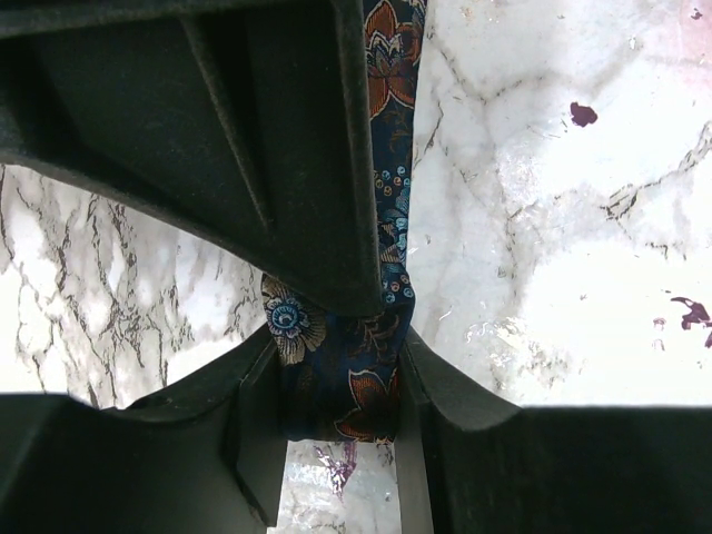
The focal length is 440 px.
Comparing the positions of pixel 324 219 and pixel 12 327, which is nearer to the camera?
pixel 324 219

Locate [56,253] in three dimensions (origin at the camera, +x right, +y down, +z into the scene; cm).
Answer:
(-11.1, -0.7, 15.9)

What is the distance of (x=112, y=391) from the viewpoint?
159 millimetres

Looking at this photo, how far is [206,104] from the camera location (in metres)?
0.079

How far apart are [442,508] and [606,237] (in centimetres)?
12.2

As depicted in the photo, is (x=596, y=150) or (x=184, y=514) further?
(x=596, y=150)

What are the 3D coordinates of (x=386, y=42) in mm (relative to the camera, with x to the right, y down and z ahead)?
(8, -63, 119)

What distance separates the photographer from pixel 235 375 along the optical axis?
0.090 m

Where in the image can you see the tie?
(392, 223)

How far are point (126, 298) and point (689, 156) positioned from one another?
0.204m

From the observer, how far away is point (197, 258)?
0.512ft

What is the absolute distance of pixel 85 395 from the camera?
159mm

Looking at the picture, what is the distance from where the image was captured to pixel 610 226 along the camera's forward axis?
0.149 metres

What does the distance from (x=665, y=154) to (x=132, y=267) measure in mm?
191

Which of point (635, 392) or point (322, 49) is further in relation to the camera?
point (635, 392)

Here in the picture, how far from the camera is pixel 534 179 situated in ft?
0.491

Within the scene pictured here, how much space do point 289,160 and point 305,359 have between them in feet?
0.170

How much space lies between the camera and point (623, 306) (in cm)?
14.9
